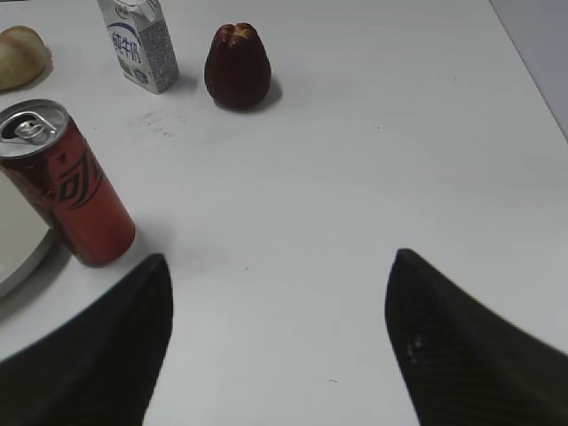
I need the actual distance from the spot at x=508, y=337 to the spot at x=326, y=131, not the on-screen one. Answer in a sentence.
=> The distance from the spot at x=508, y=337 to the spot at x=326, y=131 is 394 mm.
Measure the straight-line distance from the spot at x=181, y=240 to the spot at x=541, y=38. Answer in a sentence.
=> The 3D distance between the spot at x=181, y=240 and the spot at x=541, y=38 comes to 481 mm.
At what distance from the camera does the spot at x=181, y=240 appear? Answer in a sentence.
=> The depth of the spot at x=181, y=240 is 385 mm.
Distance from the spot at x=40, y=93 to the spot at x=501, y=272? Answer in a sentence.
=> The actual distance between the spot at x=501, y=272 and the spot at x=40, y=93 is close to 522 mm.
Is the spot at x=29, y=192 nearer to the point the photo was taken from than the spot at x=326, y=131?
=> yes
nearer the camera? the spot at x=508, y=337 or the spot at x=40, y=93
Answer in a sentence.
=> The nearer to the camera, of the spot at x=508, y=337 and the spot at x=40, y=93, is the spot at x=508, y=337.
what depth is the spot at x=501, y=272 at
Answer in a sentence.
=> The spot at x=501, y=272 is at a depth of 355 mm.
